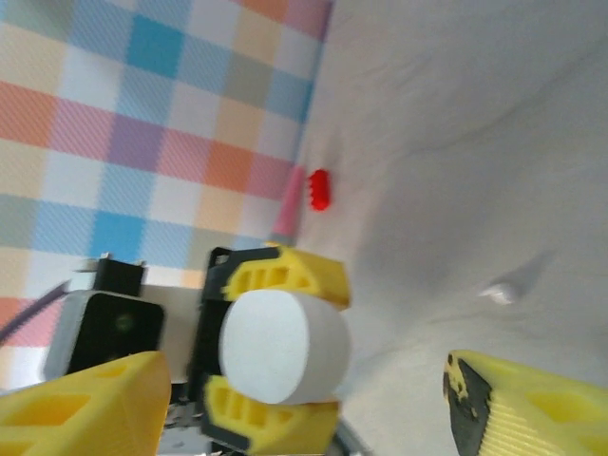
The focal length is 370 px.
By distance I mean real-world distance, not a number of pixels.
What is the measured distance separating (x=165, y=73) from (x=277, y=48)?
229 millimetres

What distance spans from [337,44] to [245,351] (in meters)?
0.664

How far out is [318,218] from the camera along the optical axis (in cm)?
62.4

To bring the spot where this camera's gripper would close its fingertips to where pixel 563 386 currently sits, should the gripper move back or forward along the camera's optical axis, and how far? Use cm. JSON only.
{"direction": "back", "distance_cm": 2.3}

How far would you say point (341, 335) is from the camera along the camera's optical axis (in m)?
0.131

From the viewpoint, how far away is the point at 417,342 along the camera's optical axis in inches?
15.36

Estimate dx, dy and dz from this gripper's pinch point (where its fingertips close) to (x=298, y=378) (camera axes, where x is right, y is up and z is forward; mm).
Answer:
(-2, -12, 25)

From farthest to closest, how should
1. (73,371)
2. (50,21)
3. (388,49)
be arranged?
(50,21), (388,49), (73,371)

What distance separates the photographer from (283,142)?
0.789 metres

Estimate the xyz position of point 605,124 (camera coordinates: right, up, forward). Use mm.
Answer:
(223, 76, 270)

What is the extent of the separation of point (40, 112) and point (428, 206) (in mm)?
622

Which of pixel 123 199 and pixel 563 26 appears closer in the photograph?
pixel 563 26

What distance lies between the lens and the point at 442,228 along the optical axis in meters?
0.388

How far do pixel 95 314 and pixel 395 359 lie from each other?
1.113ft

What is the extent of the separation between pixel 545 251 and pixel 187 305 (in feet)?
0.888

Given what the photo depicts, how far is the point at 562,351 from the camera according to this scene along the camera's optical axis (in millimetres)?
268

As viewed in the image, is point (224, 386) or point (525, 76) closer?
point (224, 386)

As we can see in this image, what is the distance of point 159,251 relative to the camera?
2.358 feet

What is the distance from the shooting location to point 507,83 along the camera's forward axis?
1.140 feet

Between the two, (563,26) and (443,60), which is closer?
(563,26)

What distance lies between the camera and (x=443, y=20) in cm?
44.0

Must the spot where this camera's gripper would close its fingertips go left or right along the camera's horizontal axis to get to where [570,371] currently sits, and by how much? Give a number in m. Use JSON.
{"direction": "right", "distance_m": 0.190}

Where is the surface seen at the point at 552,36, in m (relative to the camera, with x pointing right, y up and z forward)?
(0.217, 0.165, 0.317)

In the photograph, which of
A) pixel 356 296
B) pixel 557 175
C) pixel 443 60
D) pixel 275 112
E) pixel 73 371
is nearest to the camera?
pixel 73 371

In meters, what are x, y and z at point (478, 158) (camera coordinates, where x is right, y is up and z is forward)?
(0.175, 0.070, 0.363)

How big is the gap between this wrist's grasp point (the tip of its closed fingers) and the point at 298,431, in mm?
59

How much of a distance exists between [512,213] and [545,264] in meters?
0.053
